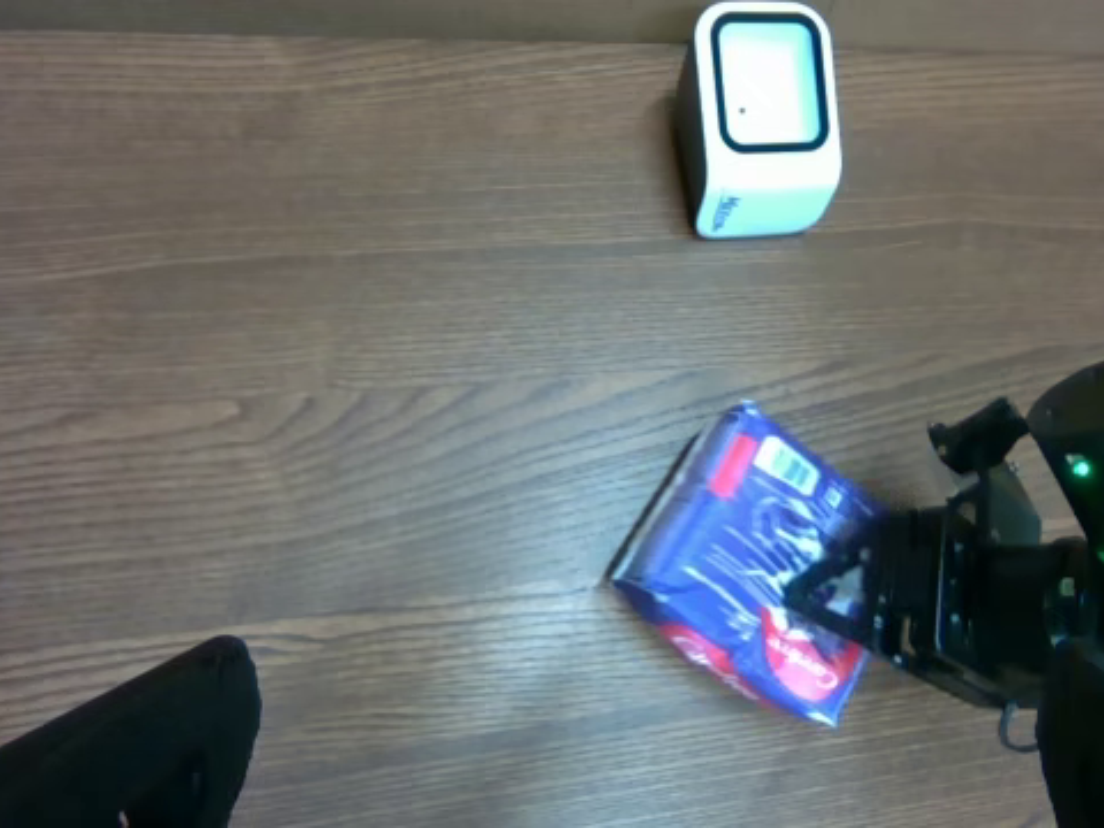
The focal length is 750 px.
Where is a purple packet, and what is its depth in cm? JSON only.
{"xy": [753, 509], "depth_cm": 38.6}
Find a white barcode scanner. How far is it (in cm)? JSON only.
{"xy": [757, 83], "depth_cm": 44.9}
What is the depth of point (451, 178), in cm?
48.1
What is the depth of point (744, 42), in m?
0.45
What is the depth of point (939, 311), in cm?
51.8
